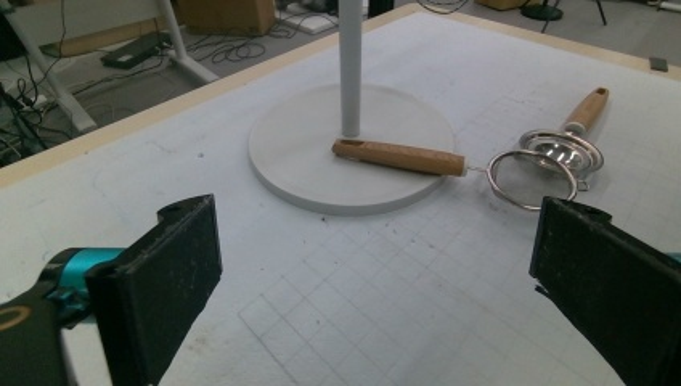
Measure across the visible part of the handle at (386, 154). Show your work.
True size ≈ 11.9 cm
Edge pixels: (333, 147), (464, 166)
Apparent size = √((464 − 333)² + (166 − 147)²) = 132 px
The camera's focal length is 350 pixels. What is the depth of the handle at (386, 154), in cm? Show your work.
Distance = focal length × true size / apparent size = 350 × 11.9 / 132 = 31.6 cm
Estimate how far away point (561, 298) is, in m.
0.082
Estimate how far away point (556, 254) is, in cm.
8.4
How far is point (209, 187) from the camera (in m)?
0.321
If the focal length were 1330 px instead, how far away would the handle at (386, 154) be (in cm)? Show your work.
Distance = focal length × true size / apparent size = 1330 × 11.9 / 132 = 119.9 cm
